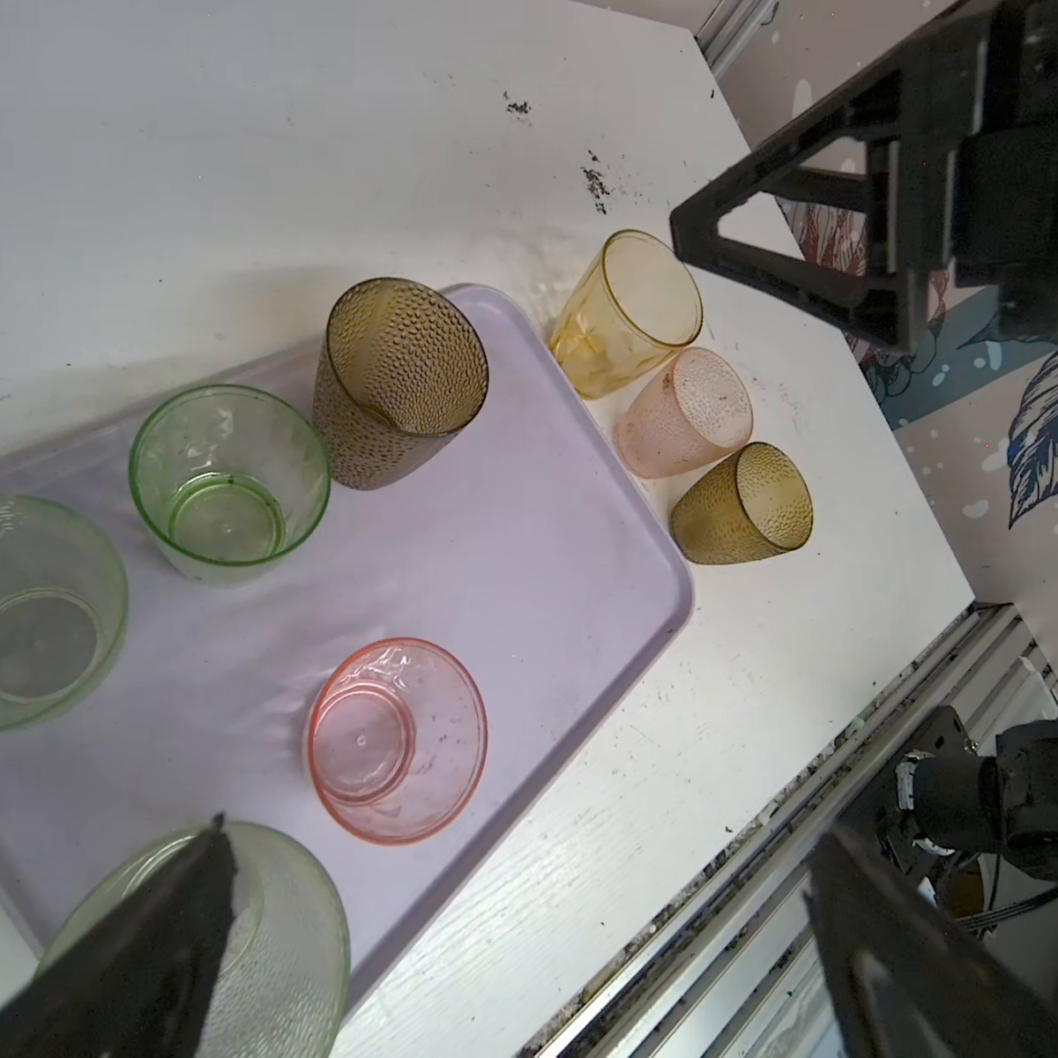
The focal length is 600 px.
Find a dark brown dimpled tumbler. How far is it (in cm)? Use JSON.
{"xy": [403, 365], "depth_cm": 33.1}
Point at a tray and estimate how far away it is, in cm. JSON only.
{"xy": [509, 556], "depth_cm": 37.8}
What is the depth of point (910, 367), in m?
0.686
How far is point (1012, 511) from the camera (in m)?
0.641
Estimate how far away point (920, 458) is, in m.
0.702
